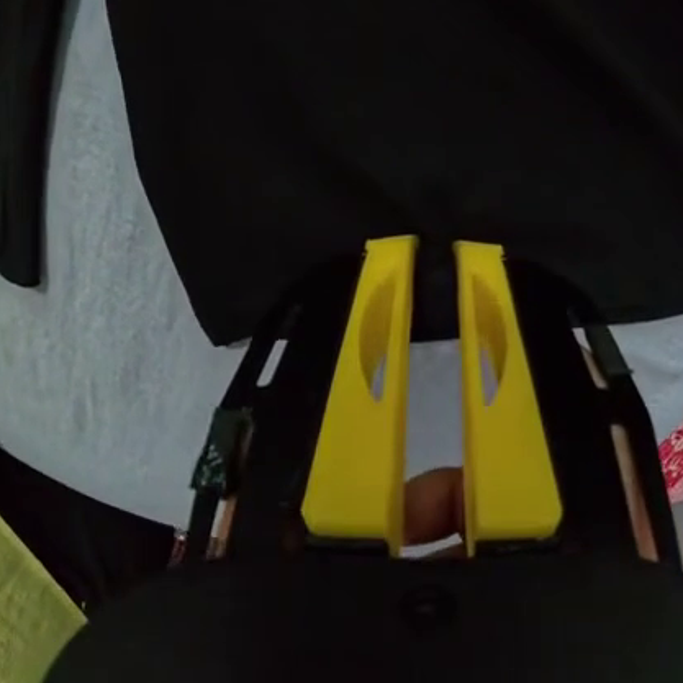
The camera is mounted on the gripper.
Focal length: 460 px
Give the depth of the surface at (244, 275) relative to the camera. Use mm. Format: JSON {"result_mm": 246}
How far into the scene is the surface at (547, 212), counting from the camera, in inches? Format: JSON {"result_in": 8}
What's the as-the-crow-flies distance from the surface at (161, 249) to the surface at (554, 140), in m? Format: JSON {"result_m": 0.21}
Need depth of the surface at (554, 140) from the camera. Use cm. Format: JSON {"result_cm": 18}
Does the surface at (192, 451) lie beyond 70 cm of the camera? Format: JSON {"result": false}
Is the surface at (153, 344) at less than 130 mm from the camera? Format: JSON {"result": false}
